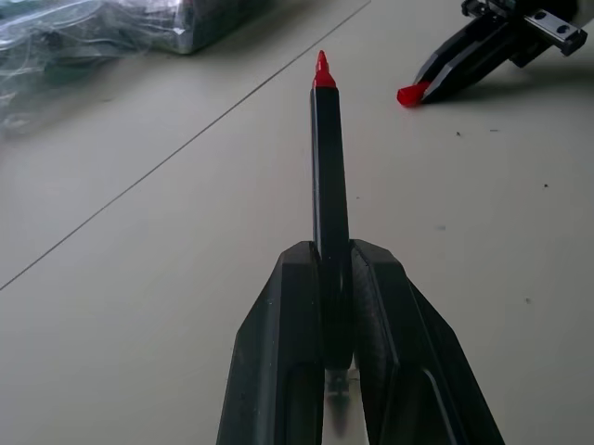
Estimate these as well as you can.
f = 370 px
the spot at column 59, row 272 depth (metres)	0.195
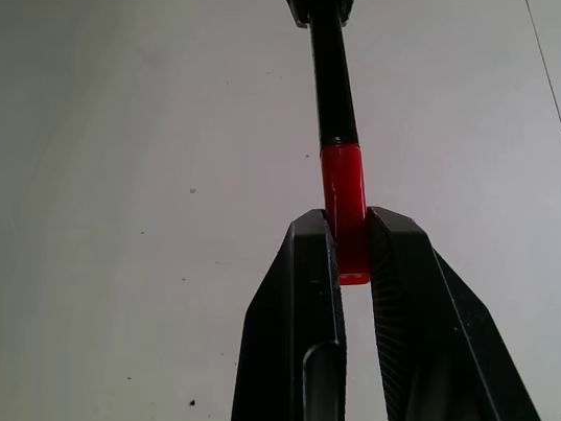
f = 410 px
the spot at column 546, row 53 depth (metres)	0.281
